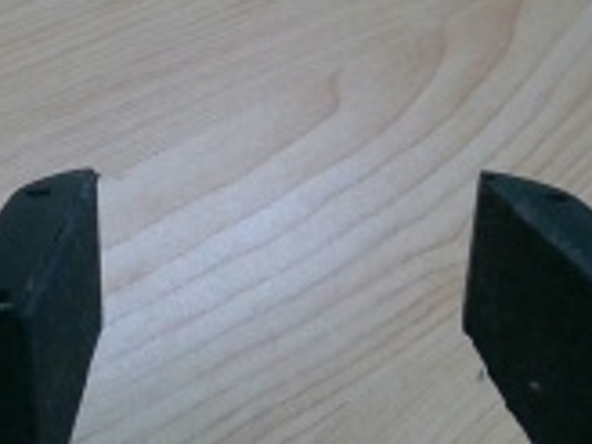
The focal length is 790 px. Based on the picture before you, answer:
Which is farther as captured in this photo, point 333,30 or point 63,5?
point 333,30

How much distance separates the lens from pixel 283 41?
25.9 centimetres

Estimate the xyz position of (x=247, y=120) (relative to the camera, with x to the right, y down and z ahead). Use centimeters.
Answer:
(-1.5, -3.1, 23.6)

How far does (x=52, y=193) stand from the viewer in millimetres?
91

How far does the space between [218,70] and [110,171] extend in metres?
0.053

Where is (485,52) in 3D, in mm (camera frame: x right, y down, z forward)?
(65, -60, 280)

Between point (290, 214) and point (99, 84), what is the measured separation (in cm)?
7.0

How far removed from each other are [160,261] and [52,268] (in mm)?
127

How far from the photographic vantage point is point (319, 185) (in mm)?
230

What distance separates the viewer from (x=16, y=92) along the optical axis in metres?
0.220

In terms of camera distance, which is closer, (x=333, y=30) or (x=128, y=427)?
(x=128, y=427)

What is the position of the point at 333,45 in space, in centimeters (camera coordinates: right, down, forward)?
(1.2, -6.0, 26.4)

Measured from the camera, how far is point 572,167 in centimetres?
25.9

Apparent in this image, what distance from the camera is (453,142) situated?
25.2 cm

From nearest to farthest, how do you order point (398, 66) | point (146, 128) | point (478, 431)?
point (478, 431) → point (146, 128) → point (398, 66)

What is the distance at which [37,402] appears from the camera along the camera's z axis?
7.2 centimetres

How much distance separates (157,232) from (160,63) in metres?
0.062

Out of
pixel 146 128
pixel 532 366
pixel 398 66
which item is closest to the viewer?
pixel 532 366

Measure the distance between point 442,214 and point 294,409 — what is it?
77 millimetres

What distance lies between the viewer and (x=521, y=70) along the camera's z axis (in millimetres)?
280

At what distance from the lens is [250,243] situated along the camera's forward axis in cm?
21.3

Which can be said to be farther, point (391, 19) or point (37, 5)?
point (391, 19)

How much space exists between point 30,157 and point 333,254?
88mm
